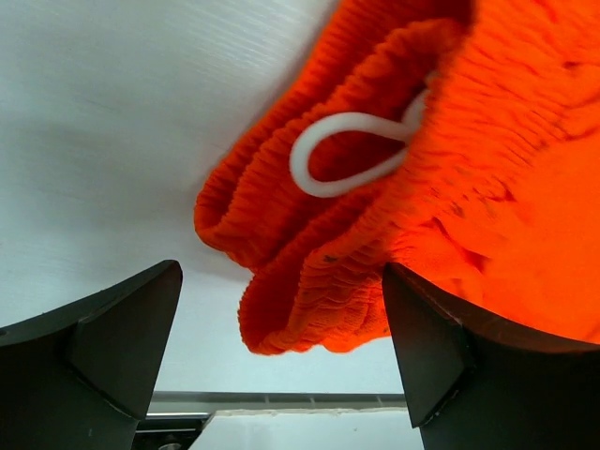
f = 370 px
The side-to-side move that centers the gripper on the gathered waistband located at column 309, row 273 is 0.012 metres right.
